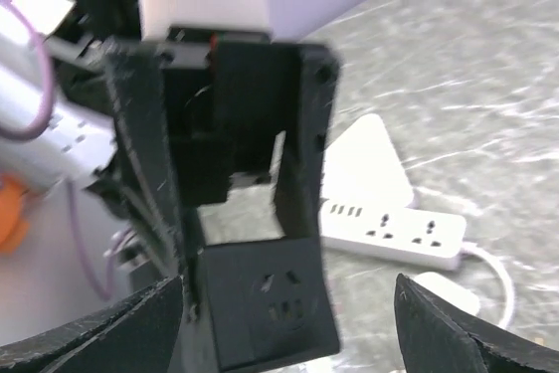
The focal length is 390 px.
Prompt: How far across, left or right, is the white power strip located at (392, 227) from the jaws?
Response: My estimate is 10.3 centimetres right.

Prompt: Measured only along the gripper's pointing direction, how far away from the fingertips is the white power strip located at (392, 227)?
Response: Around 19.5 centimetres forward.

